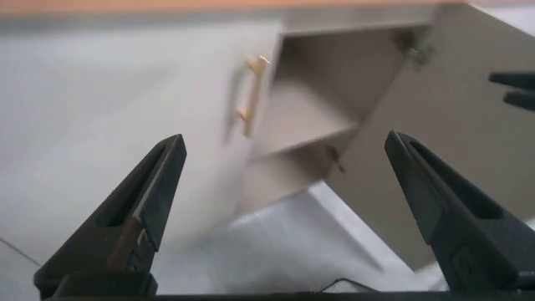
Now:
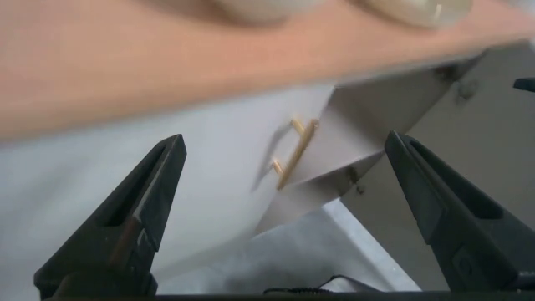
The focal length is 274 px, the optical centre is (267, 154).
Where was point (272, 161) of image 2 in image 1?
[237, 108]
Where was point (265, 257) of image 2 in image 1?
[251, 236]
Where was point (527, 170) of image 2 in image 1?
[480, 123]
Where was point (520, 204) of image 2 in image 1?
[478, 158]
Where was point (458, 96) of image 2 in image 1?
[416, 62]
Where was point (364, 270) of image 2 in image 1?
[350, 249]
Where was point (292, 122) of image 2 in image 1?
[246, 61]
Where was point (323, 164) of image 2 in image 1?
[299, 135]
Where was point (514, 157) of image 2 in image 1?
[468, 113]
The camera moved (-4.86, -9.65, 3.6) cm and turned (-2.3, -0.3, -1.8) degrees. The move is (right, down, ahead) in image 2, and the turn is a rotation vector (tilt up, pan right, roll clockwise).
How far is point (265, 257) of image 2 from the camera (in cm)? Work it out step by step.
Match in image 1: (251, 236)
Lens distortion: small
With the camera's turn undone = (251, 236) rotated by (2.3, 0.3, 1.8) degrees = (250, 224)
Disparity in y = 224 - 257 = -33 px
Pixels from centre = 224 - 154 = 70 px
Depth = (focal length · move down - pixels from centre · move ahead) / disparity = (274 · (-9.65) - 70 · 3.6) / (-33) = (-2644.1 - 252) / (-33) = -2896.1 / (-33) = 87.8 cm
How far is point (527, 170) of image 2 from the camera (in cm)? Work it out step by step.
Match in image 1: (480, 123)
Lens distortion: small
With the camera's turn undone = (480, 123) rotated by (2.3, 0.3, 1.8) degrees = (484, 118)
Disparity in y = 118 - 170 = -52 px
Pixels from centre = 118 - 154 = -36 px
Depth = (focal length · move down - pixels from centre · move ahead) / disparity = (274 · (-9.65) - (-36) · 3.6) / (-52) = (-2644.1 - (-129.6)) / (-52) = -2514.5 / (-52) = 48.4 cm
